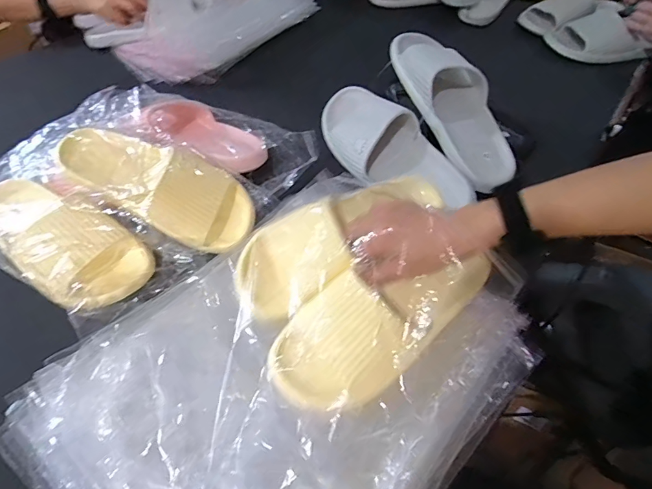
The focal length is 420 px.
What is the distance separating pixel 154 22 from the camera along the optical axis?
0.781 meters

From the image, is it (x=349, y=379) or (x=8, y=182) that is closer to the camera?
(x=349, y=379)

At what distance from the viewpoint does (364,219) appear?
1.385 feet

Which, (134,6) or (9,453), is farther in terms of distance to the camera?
(134,6)

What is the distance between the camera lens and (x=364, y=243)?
39.8cm

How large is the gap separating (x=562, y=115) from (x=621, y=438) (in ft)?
2.335

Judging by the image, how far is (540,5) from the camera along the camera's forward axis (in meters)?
0.952

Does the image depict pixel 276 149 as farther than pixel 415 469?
Yes

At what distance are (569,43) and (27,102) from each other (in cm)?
127.2

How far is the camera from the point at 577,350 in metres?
0.754

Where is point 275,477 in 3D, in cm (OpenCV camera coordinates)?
(-4.2, 19.6, 36.4)

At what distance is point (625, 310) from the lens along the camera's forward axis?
83.2 cm

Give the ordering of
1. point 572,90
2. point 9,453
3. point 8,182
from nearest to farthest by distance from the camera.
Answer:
point 9,453 → point 8,182 → point 572,90

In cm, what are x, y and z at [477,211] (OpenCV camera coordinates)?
(13.4, -3.0, 36.6)

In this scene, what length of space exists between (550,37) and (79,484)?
43.15 inches

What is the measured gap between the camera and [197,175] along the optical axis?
0.479 m

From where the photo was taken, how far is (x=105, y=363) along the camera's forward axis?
38.5 centimetres

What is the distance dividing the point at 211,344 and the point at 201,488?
120mm

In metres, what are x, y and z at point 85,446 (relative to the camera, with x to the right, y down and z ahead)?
(-0.197, 0.165, 0.355)

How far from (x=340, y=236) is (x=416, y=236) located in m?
0.076

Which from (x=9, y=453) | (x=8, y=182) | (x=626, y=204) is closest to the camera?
(x=626, y=204)

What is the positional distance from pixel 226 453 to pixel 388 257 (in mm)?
222

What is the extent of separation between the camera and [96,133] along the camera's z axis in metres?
0.510
